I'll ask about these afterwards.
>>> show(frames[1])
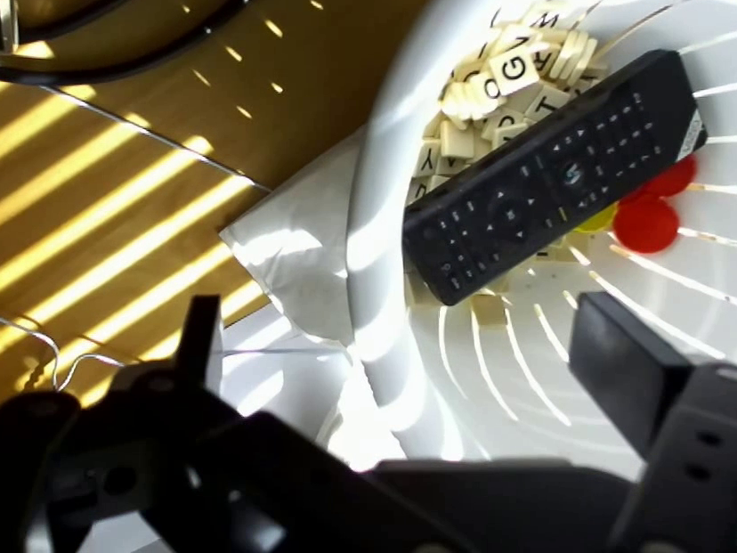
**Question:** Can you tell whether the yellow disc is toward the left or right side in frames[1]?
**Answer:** right

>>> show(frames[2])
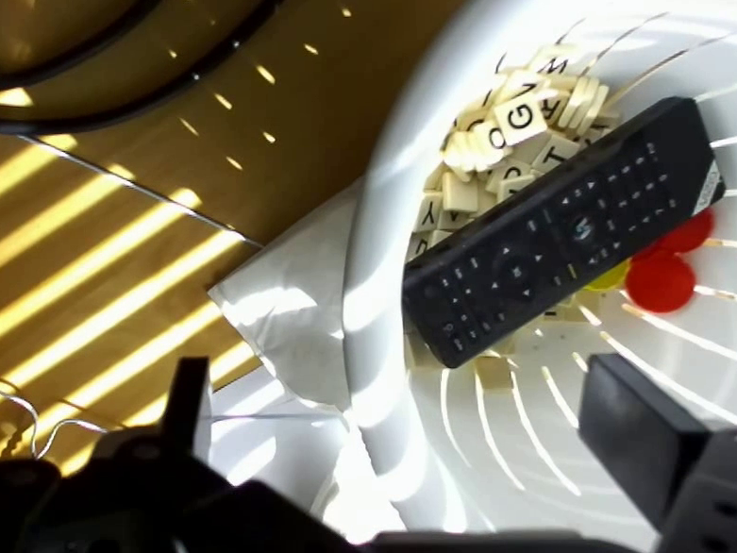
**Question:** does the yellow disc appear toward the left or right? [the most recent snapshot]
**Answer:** right

